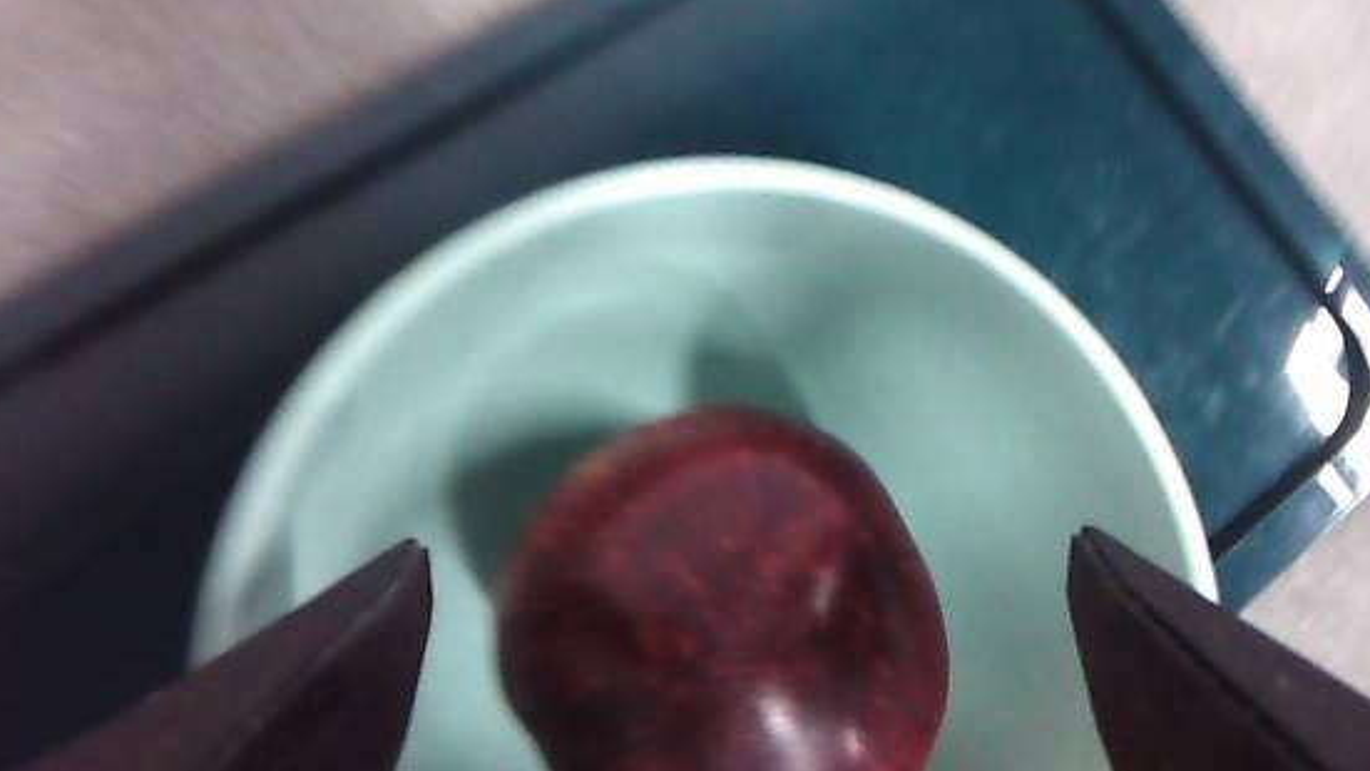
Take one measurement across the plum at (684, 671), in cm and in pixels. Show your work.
True span: about 5.4 cm
Edges: (539, 751), (913, 548)
Apparent span = sqrt((913 - 539)^2 + (751 - 548)^2) = 426 px
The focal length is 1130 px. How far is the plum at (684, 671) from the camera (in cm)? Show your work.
Distance = focal length * true span / apparent span = 1130 * 5.4 / 426 = 14.3 cm
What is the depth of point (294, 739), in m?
0.093
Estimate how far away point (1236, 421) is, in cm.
21.8
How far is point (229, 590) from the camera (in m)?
0.126
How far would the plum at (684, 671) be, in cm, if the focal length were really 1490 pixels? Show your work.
Distance = focal length * true span / apparent span = 1490 * 5.4 / 426 = 18.9 cm
